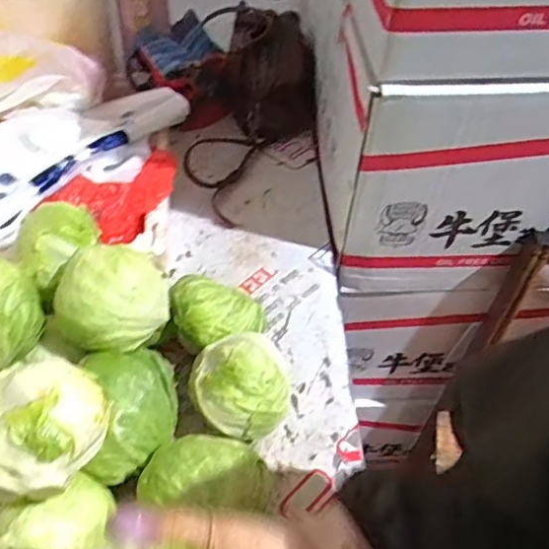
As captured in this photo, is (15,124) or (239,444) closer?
(239,444)

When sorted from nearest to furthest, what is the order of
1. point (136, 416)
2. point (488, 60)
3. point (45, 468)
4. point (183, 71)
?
point (45, 468) → point (136, 416) → point (488, 60) → point (183, 71)

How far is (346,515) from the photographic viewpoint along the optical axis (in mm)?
343

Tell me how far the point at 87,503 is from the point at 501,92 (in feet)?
1.936

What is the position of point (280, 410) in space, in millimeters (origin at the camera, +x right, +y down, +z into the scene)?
(5, 135, 573)

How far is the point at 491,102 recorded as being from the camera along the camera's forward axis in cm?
66.6

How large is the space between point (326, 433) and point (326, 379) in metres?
0.069

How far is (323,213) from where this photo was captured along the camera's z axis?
0.853m

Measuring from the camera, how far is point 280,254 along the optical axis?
804 mm

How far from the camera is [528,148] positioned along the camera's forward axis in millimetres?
704

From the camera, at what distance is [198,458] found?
0.495 m

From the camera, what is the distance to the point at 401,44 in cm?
62.9

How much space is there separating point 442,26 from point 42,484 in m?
0.569

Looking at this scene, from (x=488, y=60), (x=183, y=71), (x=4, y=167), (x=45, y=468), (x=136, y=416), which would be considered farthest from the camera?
(x=183, y=71)

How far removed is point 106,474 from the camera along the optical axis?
0.520 metres

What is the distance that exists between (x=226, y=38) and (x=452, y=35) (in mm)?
601

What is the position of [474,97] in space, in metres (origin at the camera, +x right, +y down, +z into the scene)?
(0.210, -0.187, 0.661)

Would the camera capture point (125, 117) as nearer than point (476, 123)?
No

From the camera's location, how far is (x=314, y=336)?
72.0 cm

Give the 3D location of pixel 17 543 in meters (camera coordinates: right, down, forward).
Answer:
(-0.206, 0.216, 0.435)

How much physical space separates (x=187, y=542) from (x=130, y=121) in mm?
647

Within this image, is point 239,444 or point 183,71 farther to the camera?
point 183,71

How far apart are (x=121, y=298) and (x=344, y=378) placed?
28.4 cm
